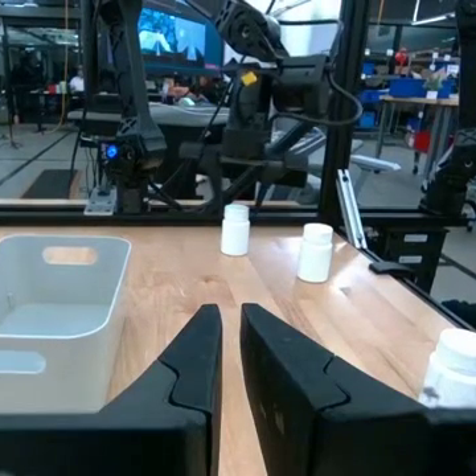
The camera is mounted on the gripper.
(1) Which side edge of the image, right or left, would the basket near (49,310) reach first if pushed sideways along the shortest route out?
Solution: left
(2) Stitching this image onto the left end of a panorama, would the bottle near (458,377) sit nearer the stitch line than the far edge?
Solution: yes
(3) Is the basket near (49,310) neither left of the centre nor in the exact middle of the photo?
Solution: no
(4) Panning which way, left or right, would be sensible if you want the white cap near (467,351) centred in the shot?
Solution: right
